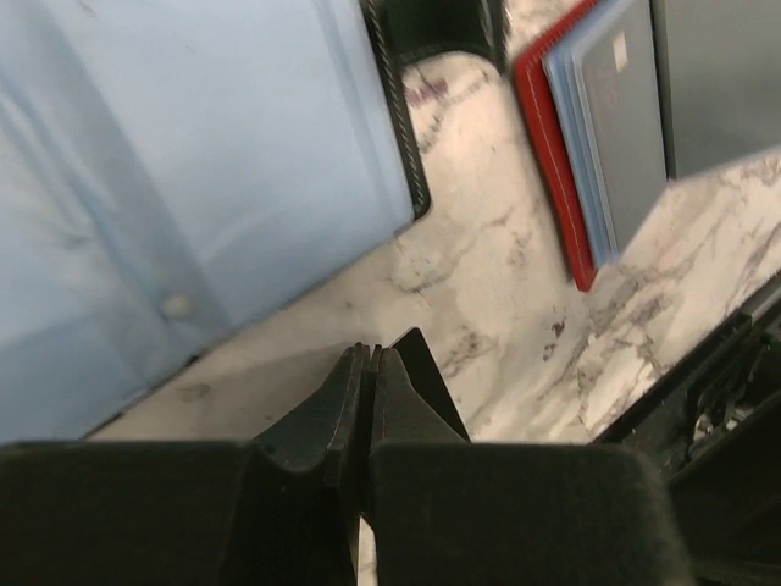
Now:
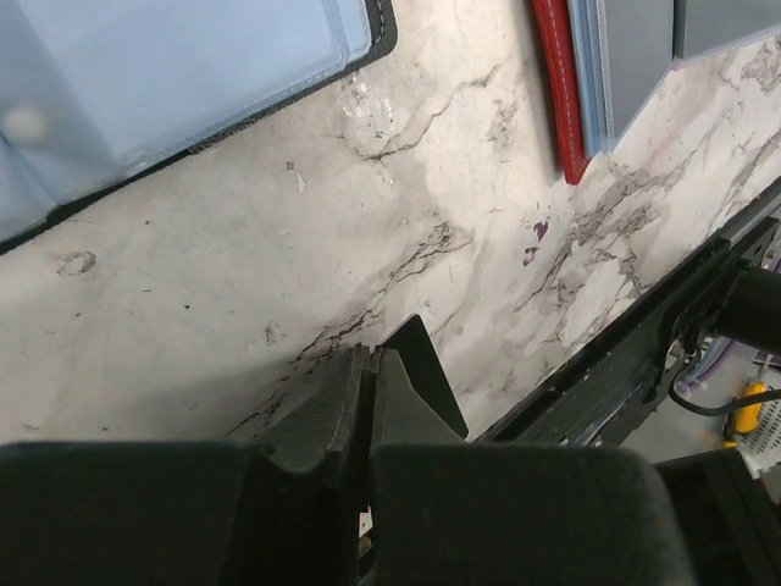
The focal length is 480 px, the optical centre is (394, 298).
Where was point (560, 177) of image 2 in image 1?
[572, 286]
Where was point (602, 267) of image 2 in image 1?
[619, 354]
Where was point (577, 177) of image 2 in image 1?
[587, 285]
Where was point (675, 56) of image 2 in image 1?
[669, 178]
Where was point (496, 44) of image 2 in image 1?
[511, 192]
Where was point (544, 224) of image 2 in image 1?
[561, 323]
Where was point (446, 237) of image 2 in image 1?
[473, 344]
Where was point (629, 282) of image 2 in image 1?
[648, 365]
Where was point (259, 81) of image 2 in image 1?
[331, 255]
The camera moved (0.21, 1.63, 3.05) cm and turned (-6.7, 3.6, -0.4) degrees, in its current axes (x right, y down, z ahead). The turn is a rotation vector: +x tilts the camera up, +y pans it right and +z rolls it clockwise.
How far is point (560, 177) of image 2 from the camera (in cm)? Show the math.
In image 1: (572, 286)
Lens distortion: small
With the camera's turn undone = (572, 286) rotated by (6.7, -3.6, 0.4) degrees = (540, 231)
Parallax in y = 231 - 177 = 54 px
Pixels from centre = 231 - 298 = -67 px
Depth = (focal length × move down - pixels from centre × move ahead) / parallax = (480 × 1.63 - (-67) × 3.05) / 54 = (782.4 - (-204.35)) / 54 = 986.75 / 54 = 18.3 cm
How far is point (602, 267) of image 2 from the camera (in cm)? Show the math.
In image 1: (619, 354)
Lens distortion: small
With the camera's turn undone = (619, 354) rotated by (6.7, -3.6, 0.4) degrees = (582, 298)
Parallax in y = 298 - 267 = 31 px
Pixels from centre = 298 - 298 = 0 px
Depth = (focal length × move down - pixels from centre × move ahead) / parallax = (480 × 1.63 - 0 × 3.05) / 31 = (782.4 - 0) / 31 = 782.4 / 31 = 25.2 cm
